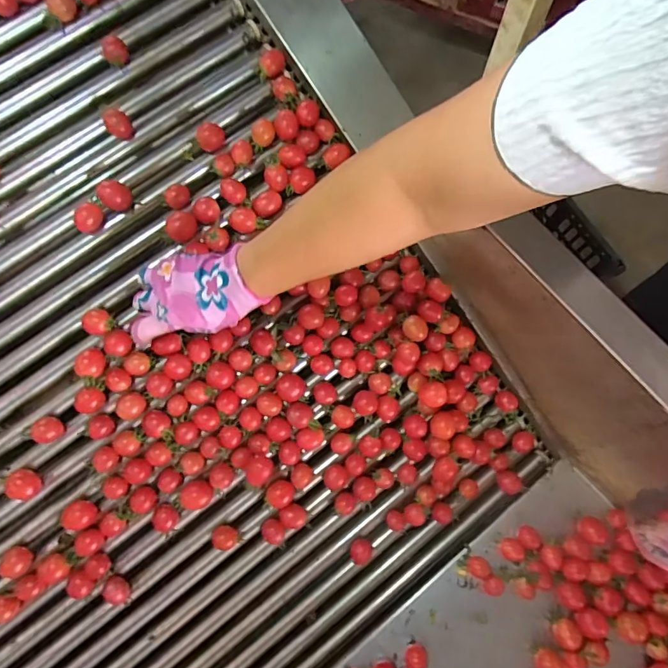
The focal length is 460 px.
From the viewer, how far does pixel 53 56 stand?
1.638ft

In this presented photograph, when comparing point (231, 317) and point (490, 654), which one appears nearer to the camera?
point (231, 317)

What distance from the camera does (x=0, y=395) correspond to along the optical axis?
1.625 ft

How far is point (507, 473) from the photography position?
601mm

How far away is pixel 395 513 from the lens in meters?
0.58

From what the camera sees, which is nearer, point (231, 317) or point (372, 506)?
point (231, 317)

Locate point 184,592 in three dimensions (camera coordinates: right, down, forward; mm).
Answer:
(-178, 308, 545)

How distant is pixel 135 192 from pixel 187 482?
339mm

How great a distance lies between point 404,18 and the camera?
1459mm

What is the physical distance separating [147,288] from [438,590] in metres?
0.50

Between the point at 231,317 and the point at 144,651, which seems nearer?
the point at 231,317

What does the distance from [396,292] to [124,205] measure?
32.7 cm

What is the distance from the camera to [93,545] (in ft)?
1.65

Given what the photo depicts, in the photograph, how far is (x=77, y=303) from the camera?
20.29 inches

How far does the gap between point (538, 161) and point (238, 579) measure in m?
0.55

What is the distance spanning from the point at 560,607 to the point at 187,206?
0.64m

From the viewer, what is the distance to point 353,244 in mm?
346

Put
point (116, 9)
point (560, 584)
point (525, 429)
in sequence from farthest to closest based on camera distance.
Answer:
point (525, 429), point (560, 584), point (116, 9)

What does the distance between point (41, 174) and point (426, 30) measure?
1354mm

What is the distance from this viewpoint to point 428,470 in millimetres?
596

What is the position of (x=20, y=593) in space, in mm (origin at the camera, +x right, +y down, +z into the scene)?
(-336, 277, 488)

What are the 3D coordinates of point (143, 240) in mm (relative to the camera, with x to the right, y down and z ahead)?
(-218, -107, 522)

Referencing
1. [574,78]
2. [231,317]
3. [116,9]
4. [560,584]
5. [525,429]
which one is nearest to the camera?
[574,78]
